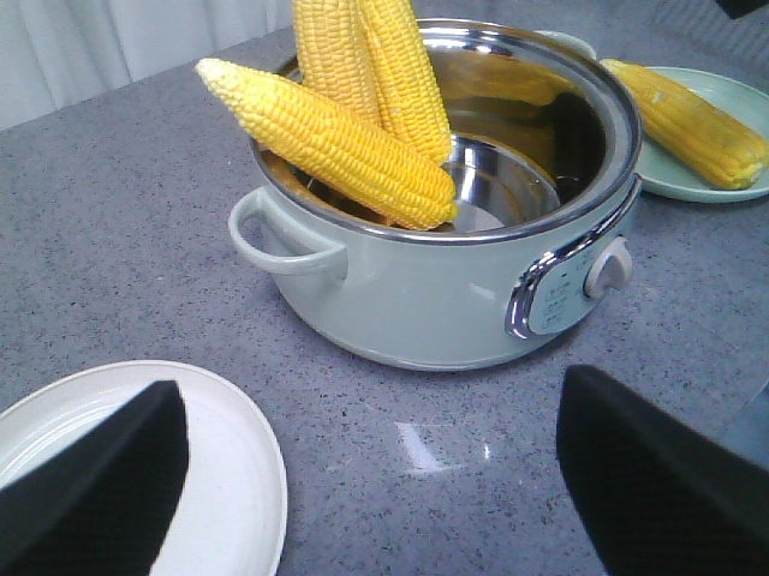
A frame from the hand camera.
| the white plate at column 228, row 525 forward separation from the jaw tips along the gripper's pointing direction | 15.0 cm |
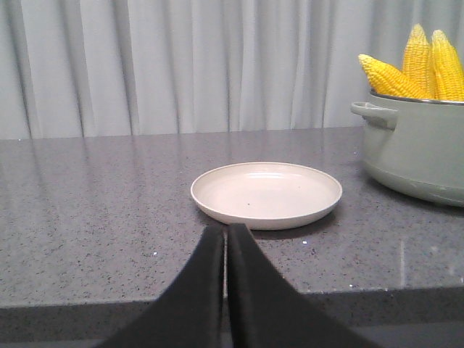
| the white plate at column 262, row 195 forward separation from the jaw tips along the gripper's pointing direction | 34.0 cm |
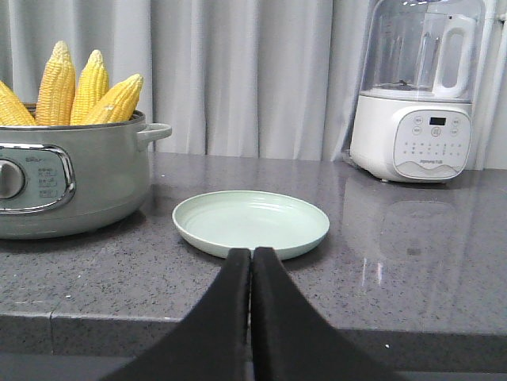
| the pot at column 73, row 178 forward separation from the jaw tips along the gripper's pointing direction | 30.1 cm |
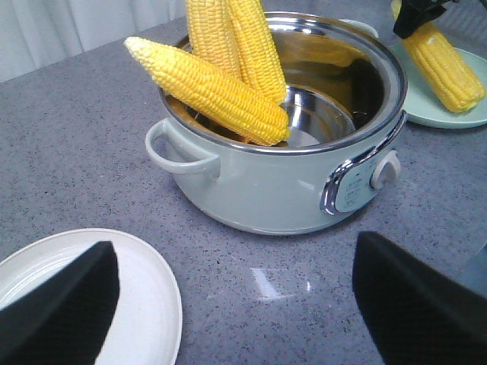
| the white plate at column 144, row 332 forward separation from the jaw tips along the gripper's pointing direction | 15.0 cm |
